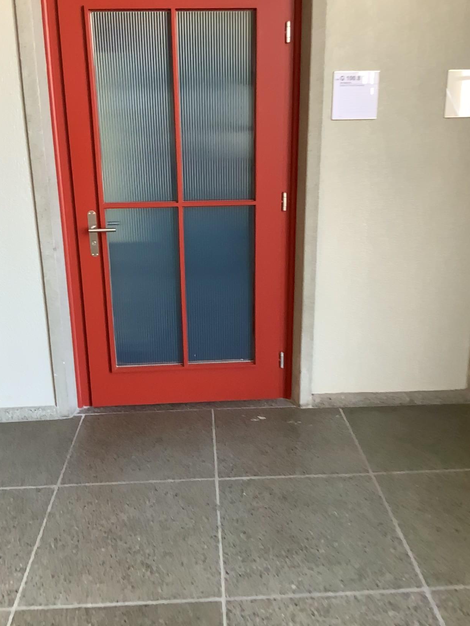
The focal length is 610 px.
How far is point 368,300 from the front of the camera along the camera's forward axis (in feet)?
10.4

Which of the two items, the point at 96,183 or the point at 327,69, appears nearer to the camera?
the point at 327,69

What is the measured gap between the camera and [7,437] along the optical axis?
3.04 metres

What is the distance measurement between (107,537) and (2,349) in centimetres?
124

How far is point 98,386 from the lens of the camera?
327cm

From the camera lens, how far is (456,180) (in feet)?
9.85

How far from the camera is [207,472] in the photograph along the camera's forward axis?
2.74 m

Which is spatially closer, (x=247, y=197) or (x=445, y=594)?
(x=445, y=594)

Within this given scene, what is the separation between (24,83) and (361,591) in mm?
2484

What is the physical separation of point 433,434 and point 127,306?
1662 mm

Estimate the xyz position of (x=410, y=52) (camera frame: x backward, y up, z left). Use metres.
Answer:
(-2.78, 1.21, -0.81)

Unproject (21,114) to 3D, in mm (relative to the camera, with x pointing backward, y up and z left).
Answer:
(-2735, 906, 974)

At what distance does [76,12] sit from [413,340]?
7.63ft

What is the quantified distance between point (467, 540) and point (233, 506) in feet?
2.95

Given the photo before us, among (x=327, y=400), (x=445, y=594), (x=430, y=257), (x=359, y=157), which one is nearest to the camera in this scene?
(x=445, y=594)

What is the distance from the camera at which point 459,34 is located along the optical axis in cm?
278

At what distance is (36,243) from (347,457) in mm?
1803

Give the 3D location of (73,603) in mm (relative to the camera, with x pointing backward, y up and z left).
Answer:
(-2033, -956, 532)

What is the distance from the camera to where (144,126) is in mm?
2945

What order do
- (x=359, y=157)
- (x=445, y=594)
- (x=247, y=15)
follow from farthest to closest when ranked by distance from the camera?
(x=359, y=157) > (x=247, y=15) > (x=445, y=594)

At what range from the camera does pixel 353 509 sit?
8.18 ft

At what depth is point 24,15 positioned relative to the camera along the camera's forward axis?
262 cm

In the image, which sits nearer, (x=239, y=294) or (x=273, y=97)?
(x=273, y=97)
